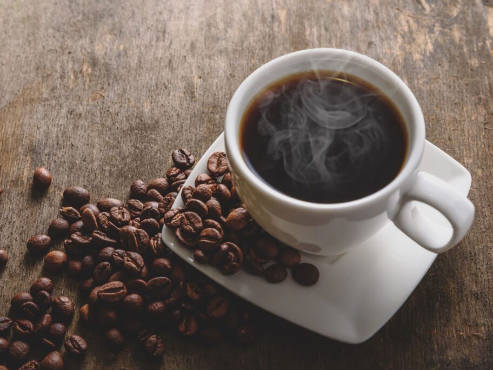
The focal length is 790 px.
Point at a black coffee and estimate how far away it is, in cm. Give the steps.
Position in the image: (324, 137)
Edge pixels: (241, 129), (405, 145)
Apparent size = √((405 − 241)² + (145 − 129)²) = 165 px
Real size ≈ 7.4 cm
Distance from the camera = focal length × real size / apparent size = 790 × 7.4 / 165 = 35.4 cm
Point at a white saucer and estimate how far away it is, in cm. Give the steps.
Position in the image: (344, 275)
Edge pixels: (231, 291), (448, 224)
Apparent size = √((448 − 231)² + (291 − 224)²) = 227 px
Real size ≈ 10.8 cm
Distance from the camera = focal length × real size / apparent size = 790 × 10.8 / 227 = 37.6 cm
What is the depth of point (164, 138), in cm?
47.1
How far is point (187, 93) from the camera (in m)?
0.49
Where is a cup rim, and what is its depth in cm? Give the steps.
Position in the image: (318, 54)
Edge pixels: (225, 127), (425, 132)
Apparent size = √((425 − 225)² + (132 − 127)²) = 200 px
Real size ≈ 8.7 cm
Distance from the camera = focal length × real size / apparent size = 790 × 8.7 / 200 = 34.4 cm
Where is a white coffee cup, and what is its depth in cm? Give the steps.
Position in the image: (361, 210)
Edge pixels: (231, 99), (457, 241)
Apparent size = √((457 − 231)² + (241 − 99)²) = 267 px
Real size ≈ 11.6 cm
Distance from the camera = focal length × real size / apparent size = 790 × 11.6 / 267 = 34.3 cm
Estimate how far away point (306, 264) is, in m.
0.38
